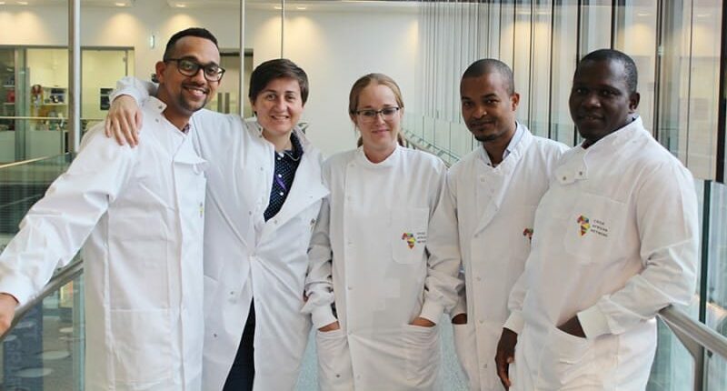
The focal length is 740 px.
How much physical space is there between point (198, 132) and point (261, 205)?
1.14 feet

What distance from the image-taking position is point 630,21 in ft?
10.5

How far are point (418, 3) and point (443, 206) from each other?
15.4 metres

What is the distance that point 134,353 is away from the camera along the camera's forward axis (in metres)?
2.16

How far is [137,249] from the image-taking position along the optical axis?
2.16 meters

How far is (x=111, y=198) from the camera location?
2.01 metres

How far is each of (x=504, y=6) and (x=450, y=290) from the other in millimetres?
4673

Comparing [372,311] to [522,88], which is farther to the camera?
[522,88]

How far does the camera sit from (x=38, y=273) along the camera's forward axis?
172 cm

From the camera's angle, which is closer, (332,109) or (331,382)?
(331,382)

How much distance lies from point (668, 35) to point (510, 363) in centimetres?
138

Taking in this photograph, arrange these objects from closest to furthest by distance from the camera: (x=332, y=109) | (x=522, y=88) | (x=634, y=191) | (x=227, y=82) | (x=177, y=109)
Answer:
(x=634, y=191) → (x=177, y=109) → (x=522, y=88) → (x=227, y=82) → (x=332, y=109)

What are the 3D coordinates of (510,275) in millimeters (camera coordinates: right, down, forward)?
(494, 271, 2492)

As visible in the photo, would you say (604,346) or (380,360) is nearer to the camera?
(604,346)

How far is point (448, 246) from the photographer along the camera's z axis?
269 cm

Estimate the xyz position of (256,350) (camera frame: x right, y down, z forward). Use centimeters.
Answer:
(-39, 56, 268)

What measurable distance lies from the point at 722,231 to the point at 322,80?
16.0m

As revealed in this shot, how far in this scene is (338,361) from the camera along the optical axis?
2719 millimetres

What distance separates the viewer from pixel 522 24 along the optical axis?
5812 mm

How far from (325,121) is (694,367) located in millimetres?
16017

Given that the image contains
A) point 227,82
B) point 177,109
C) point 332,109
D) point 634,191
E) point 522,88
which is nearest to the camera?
point 634,191

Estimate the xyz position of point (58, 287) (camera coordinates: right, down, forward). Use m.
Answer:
(-1.00, 0.30, 2.42)

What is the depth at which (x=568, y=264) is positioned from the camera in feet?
6.59
